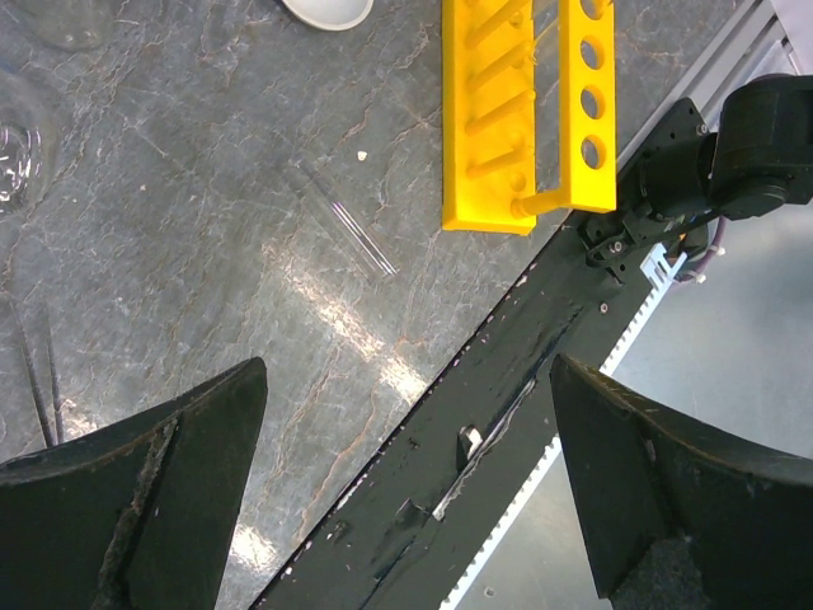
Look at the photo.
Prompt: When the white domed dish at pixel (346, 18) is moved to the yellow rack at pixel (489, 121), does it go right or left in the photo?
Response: right

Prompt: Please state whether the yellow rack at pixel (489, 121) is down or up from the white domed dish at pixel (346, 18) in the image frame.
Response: down

